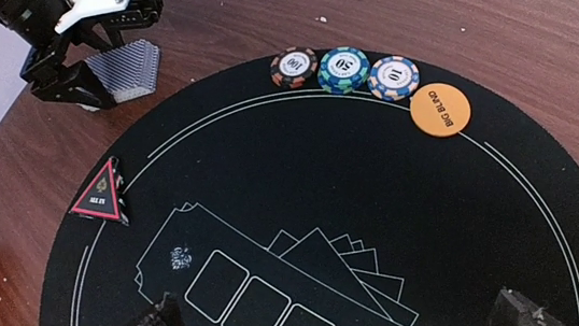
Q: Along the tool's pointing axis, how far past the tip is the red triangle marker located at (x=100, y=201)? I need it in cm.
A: 15.3
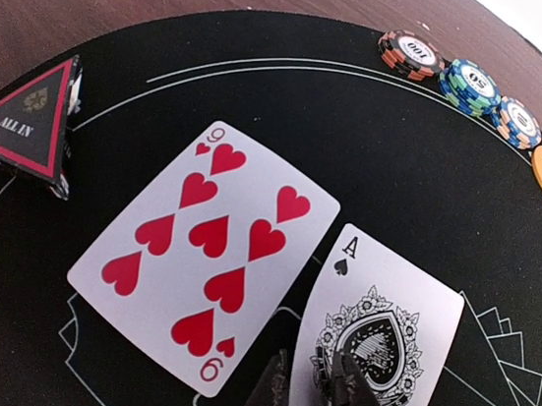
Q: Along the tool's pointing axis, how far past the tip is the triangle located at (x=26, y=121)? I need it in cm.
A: 3.5
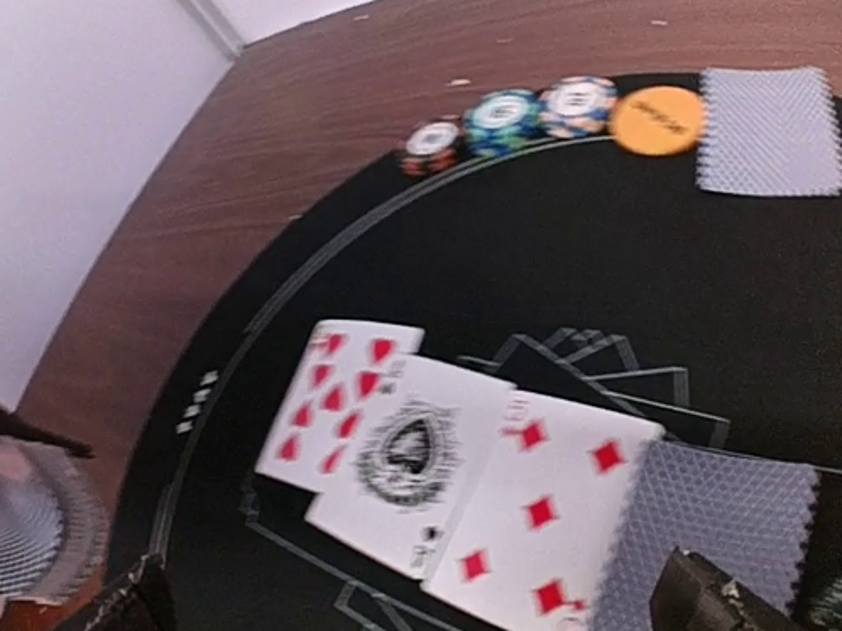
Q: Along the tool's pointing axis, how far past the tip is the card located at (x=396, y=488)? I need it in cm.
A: 10.8
